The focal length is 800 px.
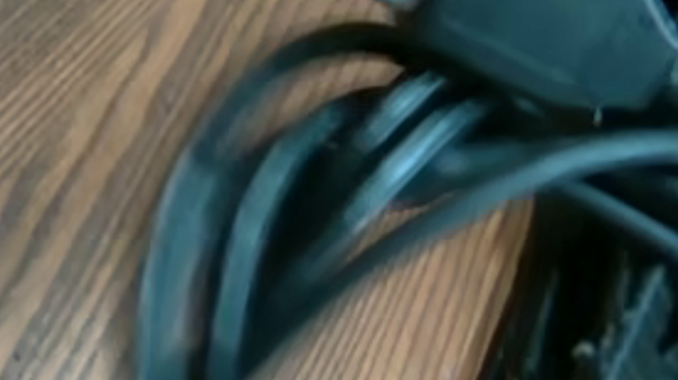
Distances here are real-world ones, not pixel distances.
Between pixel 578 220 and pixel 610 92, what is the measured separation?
1.9 centimetres

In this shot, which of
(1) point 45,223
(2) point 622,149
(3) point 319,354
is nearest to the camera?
(2) point 622,149

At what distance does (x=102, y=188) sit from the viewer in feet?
0.805

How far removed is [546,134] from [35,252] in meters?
0.160

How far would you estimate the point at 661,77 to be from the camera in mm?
119

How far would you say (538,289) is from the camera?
128 mm

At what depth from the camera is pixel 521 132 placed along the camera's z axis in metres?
0.124

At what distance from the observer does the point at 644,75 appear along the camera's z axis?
0.119 meters

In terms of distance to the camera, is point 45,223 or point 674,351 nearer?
point 674,351

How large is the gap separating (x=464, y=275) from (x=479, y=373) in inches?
1.70

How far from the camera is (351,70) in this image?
1.093ft

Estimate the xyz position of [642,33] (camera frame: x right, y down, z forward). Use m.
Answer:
(0.041, -0.021, 0.117)

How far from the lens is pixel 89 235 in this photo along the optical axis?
23.9cm

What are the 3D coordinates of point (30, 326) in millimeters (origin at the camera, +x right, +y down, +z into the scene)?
(-89, 39, 220)

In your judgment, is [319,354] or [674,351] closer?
[674,351]

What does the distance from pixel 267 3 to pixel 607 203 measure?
0.710 feet

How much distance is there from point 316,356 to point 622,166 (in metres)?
0.194

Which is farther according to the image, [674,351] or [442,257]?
[442,257]

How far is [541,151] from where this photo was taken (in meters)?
0.118

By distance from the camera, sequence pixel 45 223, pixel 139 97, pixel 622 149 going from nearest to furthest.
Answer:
1. pixel 622 149
2. pixel 45 223
3. pixel 139 97

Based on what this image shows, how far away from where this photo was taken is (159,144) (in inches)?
10.37

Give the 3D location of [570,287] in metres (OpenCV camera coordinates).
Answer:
(0.034, 0.015, 0.124)

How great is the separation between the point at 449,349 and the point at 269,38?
0.150 meters
